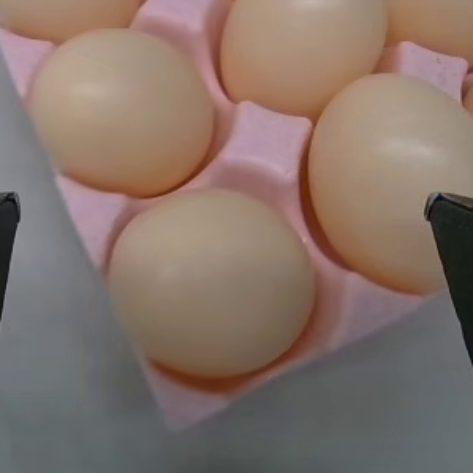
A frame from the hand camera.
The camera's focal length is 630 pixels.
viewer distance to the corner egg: 121 mm
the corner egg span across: 41 mm
